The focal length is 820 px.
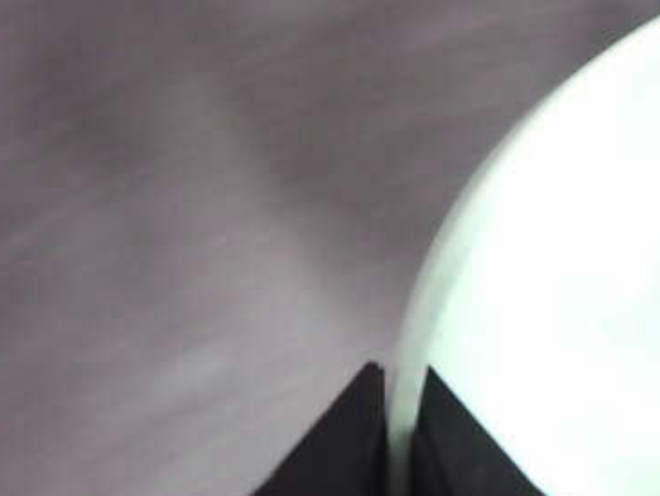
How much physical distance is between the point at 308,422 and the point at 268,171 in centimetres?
7.5

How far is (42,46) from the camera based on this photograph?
243 millimetres

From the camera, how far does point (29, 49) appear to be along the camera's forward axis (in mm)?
242

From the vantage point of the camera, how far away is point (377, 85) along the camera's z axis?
0.255m

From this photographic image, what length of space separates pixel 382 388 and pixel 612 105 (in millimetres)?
60

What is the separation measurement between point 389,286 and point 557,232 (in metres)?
0.111

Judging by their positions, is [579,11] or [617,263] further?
[579,11]

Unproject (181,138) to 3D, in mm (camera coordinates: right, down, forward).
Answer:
(-44, -33, 246)

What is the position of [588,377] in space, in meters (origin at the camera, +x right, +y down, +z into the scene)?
(0.048, 0.024, 0.152)

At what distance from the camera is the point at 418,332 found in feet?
0.341

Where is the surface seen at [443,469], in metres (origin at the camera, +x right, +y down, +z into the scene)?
(0.012, 0.024, 0.091)

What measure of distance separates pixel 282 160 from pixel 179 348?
62 millimetres

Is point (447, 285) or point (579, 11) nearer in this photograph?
point (447, 285)

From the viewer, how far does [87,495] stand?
9.40 inches

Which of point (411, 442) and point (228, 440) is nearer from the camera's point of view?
point (411, 442)

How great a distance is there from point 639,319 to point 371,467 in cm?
7.9

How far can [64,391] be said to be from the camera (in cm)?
23.9

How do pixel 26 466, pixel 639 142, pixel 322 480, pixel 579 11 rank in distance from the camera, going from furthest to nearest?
pixel 579 11
pixel 26 466
pixel 639 142
pixel 322 480

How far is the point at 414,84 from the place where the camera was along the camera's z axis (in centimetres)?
25.6

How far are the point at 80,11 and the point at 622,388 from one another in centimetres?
18.4

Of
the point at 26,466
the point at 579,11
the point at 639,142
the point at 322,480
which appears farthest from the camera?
the point at 579,11

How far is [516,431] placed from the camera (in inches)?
5.71

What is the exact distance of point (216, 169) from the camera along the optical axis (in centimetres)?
24.7
